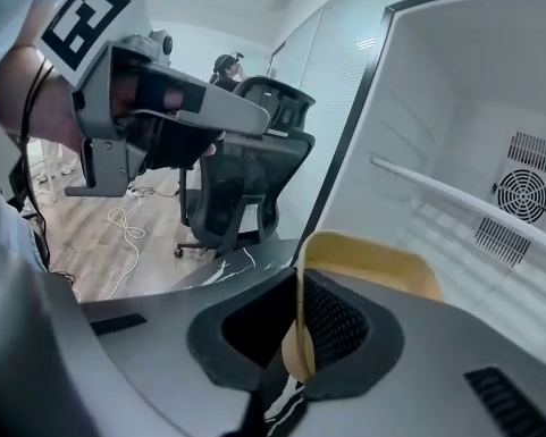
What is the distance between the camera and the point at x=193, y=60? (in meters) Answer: The depth is 2.467 m.
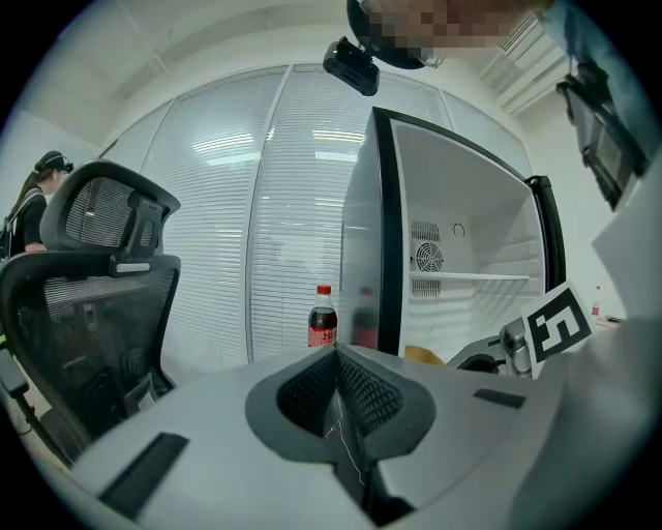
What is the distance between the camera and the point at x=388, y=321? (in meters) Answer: The depth is 0.138 m.
